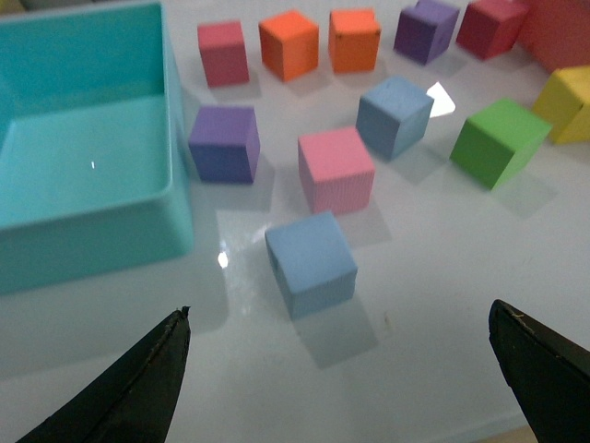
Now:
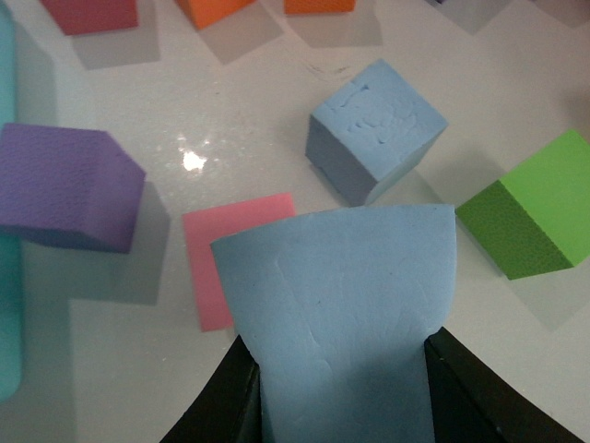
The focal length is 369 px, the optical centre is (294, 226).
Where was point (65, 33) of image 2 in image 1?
[208, 86]
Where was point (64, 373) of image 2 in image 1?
[216, 245]
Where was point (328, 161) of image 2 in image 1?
[370, 129]
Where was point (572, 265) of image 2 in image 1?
[515, 151]
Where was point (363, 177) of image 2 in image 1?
[392, 125]
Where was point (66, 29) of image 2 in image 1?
[209, 83]
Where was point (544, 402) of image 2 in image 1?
[525, 256]
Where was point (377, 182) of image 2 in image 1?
[400, 123]
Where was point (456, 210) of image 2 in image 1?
[451, 156]
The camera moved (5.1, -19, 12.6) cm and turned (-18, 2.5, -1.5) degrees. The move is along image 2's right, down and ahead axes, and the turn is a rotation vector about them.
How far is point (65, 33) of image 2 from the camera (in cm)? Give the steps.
In image 1: (208, 86)
Lens distortion: small
Corrected for the turn = (208, 86) rotated by (18, -2.5, 1.5) degrees = (178, -77)
Parallax in x = 178 − 65 = 113 px
Pixels from centre = 178 − 294 = -116 px
Depth = (focal length × move right − pixels from centre × move ahead) ÷ parallax = (369 × 5.1 − (-116) × 12.6) ÷ 113 = (1881.9 − (-1461.6)) ÷ 113 = 3343.5 ÷ 113 = 29.6 cm
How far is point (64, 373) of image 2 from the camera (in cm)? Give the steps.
In image 1: (216, 245)
Lens distortion: small
Corrected for the turn = (216, 245) rotated by (18, -2.5, 1.5) degrees = (197, 124)
Parallax in y = 124 − 373 = -249 px
Pixels from centre = 124 − 226 = -102 px
Depth = (focal length × move down − pixels from centre × move ahead) ÷ parallax = (369 × (-19) − (-102) × 12.6) ÷ (-249) = (-7011 − (-1285.2)) ÷ (-249) = -5725.8 ÷ (-249) = 23.0 cm
